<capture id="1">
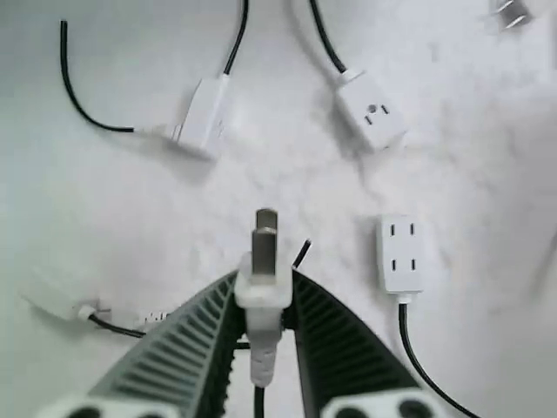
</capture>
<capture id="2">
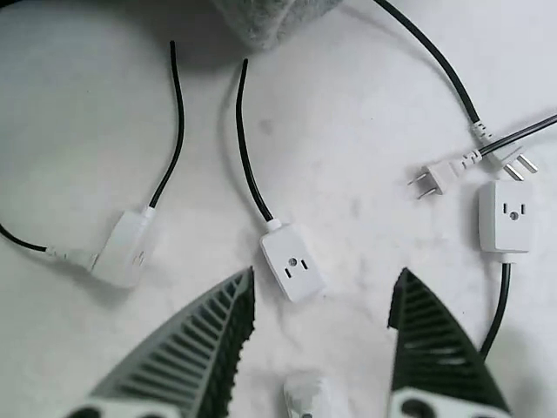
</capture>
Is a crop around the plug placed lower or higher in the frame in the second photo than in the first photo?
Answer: Lower
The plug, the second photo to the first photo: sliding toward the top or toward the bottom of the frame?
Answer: Toward the top
